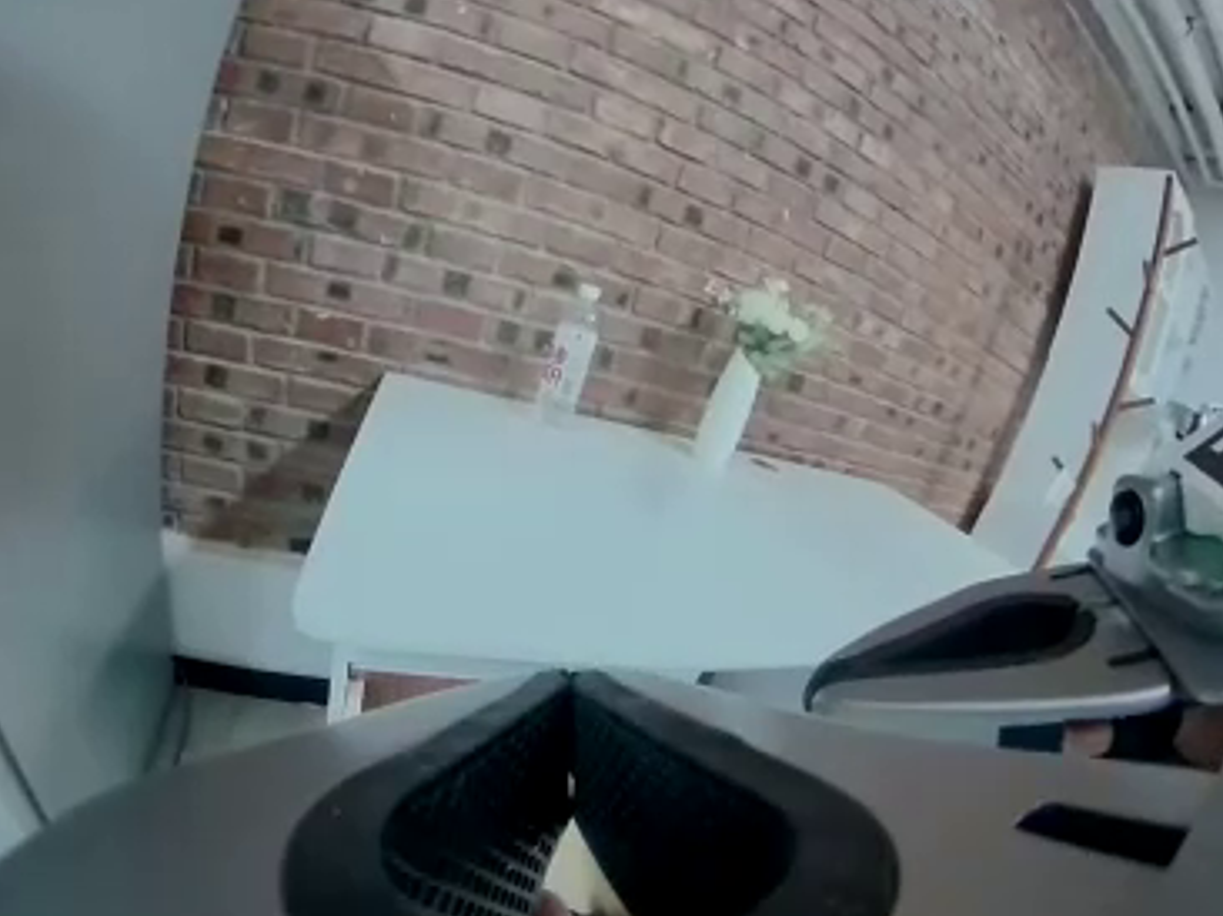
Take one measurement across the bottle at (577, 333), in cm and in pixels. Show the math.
Physical size ≈ 20.6 cm
Opposite edges: (550, 416), (593, 286)
Size in the image = √((593 − 550)² + (416 − 286)²) = 137 px
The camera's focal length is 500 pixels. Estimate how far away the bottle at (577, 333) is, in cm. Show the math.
Distance from the camera = focal length × physical size / size in the image = 500 × 20.6 / 137 = 75.2 cm
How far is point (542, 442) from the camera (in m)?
0.708
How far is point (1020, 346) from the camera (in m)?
1.204
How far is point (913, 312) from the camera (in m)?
1.039
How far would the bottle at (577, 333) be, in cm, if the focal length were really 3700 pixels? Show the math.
Distance from the camera = focal length × physical size / size in the image = 3700 × 20.6 / 137 = 556.4 cm
